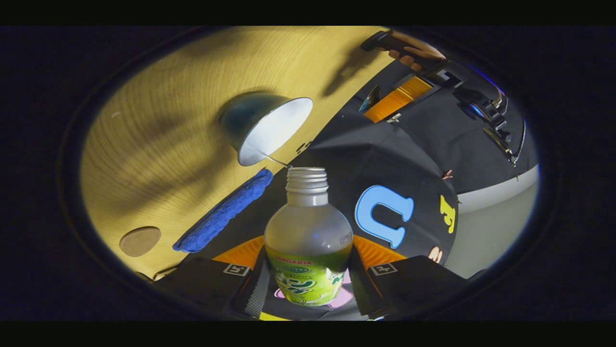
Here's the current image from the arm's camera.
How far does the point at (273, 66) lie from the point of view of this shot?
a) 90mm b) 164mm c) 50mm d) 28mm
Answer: a
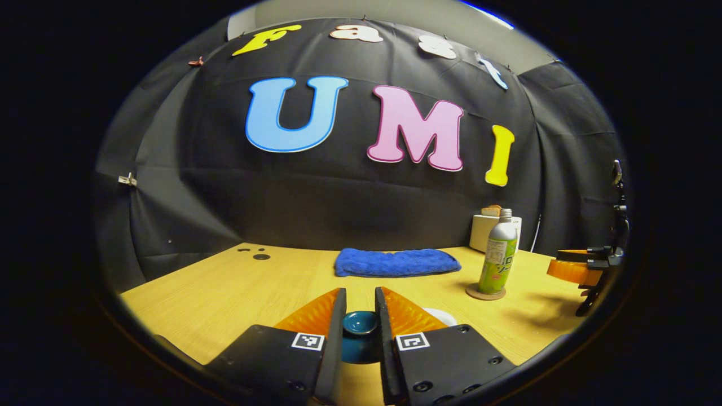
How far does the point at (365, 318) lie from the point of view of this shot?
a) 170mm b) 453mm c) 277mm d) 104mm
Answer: d
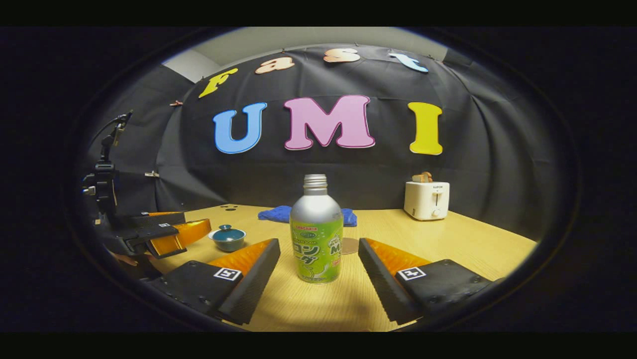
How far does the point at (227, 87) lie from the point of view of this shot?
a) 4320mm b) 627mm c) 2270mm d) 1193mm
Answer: b
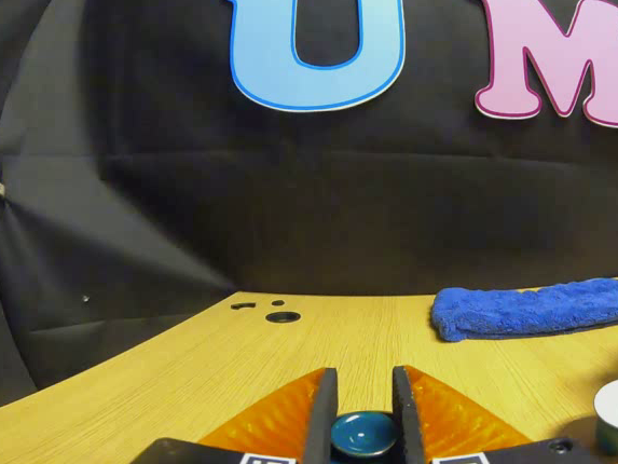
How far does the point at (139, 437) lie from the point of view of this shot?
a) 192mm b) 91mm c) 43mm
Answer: a
